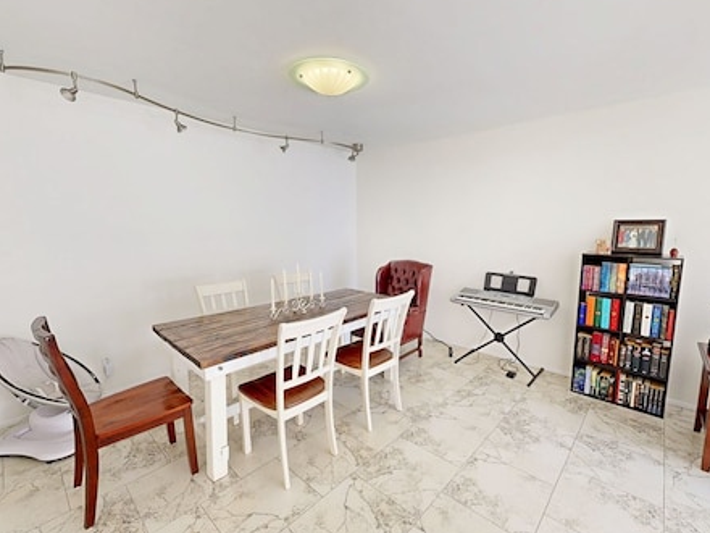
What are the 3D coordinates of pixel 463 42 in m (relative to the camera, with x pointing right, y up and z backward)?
(0.57, 1.16, -1.80)

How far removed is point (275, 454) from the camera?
87.3 inches

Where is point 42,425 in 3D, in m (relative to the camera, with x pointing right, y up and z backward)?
(-1.96, -1.01, -2.32)

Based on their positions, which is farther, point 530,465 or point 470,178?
point 470,178

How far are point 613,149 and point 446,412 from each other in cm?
249

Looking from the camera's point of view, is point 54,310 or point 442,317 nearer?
point 54,310

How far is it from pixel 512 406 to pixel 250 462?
6.37 ft

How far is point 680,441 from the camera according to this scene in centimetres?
220

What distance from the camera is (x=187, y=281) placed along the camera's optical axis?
3294mm

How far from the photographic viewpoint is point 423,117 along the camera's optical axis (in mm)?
3053

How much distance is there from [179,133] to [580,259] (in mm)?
3640

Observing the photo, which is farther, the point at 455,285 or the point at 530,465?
the point at 455,285

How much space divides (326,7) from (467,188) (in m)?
2.49

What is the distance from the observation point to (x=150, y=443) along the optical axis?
2.35 metres

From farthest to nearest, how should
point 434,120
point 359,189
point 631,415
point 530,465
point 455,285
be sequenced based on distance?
point 359,189 → point 455,285 → point 434,120 → point 631,415 → point 530,465

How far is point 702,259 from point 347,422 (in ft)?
9.31

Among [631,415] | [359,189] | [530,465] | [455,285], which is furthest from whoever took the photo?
[359,189]

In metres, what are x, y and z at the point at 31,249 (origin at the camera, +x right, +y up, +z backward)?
(-2.21, 0.12, -2.53)

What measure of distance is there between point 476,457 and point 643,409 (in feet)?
4.83

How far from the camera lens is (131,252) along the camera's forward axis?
2.95 meters

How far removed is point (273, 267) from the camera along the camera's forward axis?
394 centimetres

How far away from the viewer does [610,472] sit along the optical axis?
1959mm

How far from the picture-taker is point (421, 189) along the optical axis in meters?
4.02
